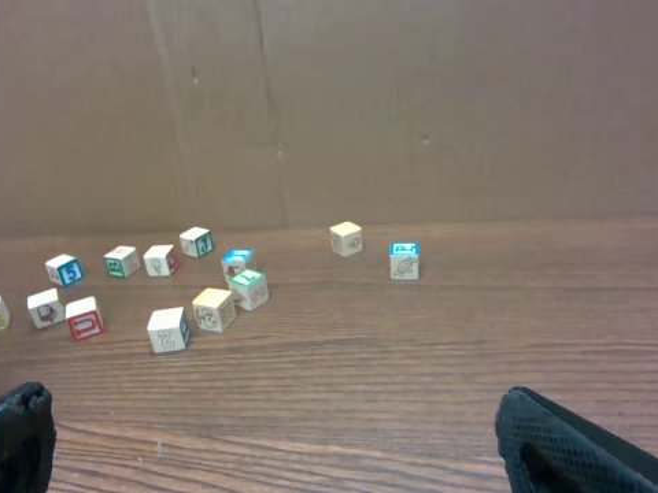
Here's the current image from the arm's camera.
### So how far away from us is point (431, 300) in this picture?
~0.455 metres

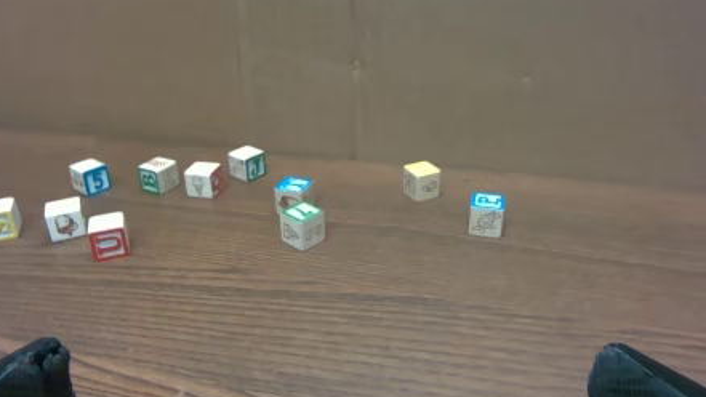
### So how far away from us is point (351, 37) in this picture?
~0.592 metres

